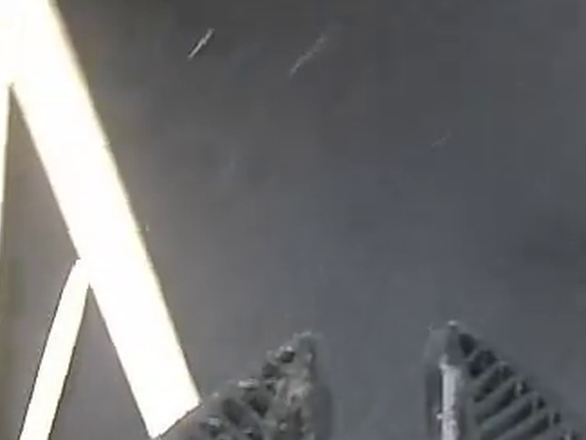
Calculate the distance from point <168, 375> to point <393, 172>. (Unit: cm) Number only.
7.2

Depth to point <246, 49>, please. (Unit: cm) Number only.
19.8

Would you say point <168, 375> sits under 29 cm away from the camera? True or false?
true

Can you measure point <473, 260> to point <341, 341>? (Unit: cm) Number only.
3.8

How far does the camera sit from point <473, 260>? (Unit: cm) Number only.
19.7

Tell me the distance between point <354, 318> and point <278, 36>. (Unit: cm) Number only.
6.9

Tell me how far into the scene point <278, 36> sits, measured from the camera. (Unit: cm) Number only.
19.8

